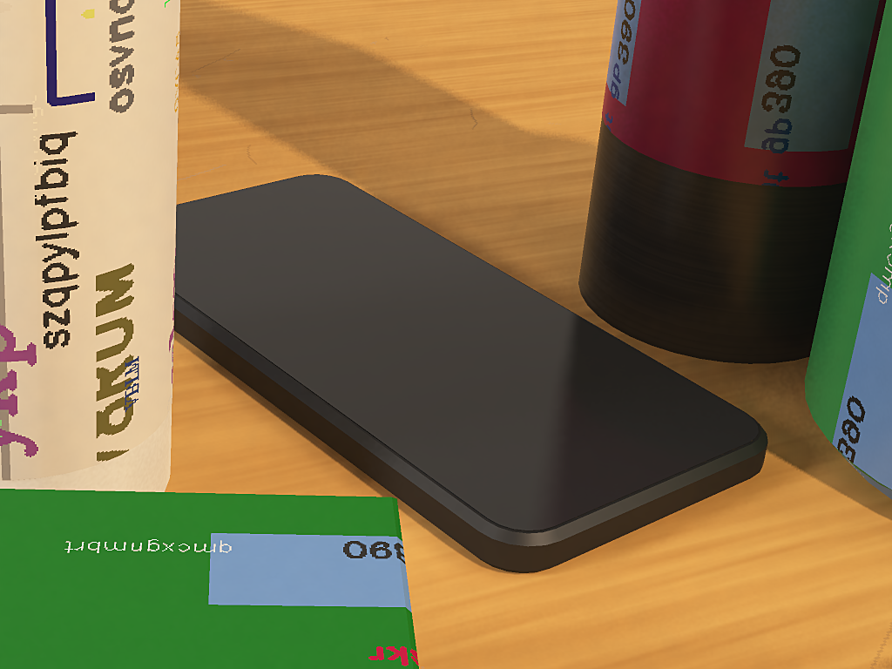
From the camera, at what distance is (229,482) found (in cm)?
30.5

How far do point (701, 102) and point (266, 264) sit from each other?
0.10 meters

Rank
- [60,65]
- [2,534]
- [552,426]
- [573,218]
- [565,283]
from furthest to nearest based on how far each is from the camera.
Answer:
[573,218]
[565,283]
[552,426]
[60,65]
[2,534]

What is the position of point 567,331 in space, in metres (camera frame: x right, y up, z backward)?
(0.024, 0.001, -0.349)

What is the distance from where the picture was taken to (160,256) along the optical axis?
0.904 ft

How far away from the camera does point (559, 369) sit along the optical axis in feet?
1.10

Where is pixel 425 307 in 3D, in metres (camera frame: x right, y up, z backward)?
(-0.004, 0.005, -0.353)

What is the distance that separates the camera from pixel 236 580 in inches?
8.33

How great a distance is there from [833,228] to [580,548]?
100 mm

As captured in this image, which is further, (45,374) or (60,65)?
(45,374)

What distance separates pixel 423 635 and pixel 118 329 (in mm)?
67

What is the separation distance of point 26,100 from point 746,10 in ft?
0.47

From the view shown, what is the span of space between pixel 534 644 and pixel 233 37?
0.936ft

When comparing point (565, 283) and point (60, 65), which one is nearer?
point (60, 65)

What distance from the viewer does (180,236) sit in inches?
14.63

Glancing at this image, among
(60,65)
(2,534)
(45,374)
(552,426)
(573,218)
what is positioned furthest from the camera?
(573,218)

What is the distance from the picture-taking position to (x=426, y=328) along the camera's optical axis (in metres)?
0.34

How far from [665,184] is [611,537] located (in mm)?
85

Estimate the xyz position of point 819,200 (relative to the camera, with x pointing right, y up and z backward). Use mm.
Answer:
(74, 27, -347)

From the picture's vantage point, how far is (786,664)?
0.27m

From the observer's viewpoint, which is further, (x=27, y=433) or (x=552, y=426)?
(x=552, y=426)

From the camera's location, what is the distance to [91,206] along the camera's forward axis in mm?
257

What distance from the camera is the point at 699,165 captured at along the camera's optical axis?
0.34 meters
